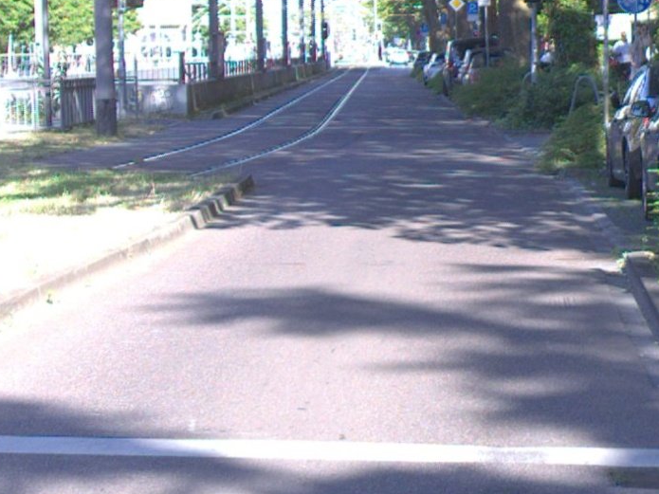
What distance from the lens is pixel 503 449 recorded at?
1235cm

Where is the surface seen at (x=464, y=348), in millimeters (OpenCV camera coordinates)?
(657, 493, 15851)

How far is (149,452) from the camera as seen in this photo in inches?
474

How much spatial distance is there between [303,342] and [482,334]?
1076 mm

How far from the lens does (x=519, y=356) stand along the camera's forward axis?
1566cm

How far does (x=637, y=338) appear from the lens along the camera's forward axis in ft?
53.9

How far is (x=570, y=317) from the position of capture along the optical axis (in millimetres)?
17524

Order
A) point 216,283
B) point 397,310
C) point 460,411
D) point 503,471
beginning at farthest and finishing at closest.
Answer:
point 216,283 > point 397,310 > point 460,411 > point 503,471

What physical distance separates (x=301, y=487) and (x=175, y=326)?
5.18m

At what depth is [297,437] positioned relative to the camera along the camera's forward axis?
41.0ft

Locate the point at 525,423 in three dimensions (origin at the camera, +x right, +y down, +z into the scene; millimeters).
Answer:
(791, 704, 13107)

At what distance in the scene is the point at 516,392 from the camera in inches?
552

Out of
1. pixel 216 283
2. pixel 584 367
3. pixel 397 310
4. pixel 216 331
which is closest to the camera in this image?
pixel 584 367

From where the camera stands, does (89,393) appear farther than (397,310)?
No

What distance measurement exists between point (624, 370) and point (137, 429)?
313cm

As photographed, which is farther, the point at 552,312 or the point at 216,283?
the point at 216,283

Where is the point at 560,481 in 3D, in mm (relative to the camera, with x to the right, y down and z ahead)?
(826, 830, 11633)

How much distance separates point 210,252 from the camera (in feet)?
72.5

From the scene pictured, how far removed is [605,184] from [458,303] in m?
14.7

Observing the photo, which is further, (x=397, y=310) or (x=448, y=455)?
(x=397, y=310)

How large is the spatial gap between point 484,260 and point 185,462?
33.7ft

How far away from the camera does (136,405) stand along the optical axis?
13.4 metres

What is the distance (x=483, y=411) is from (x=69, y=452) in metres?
2.25
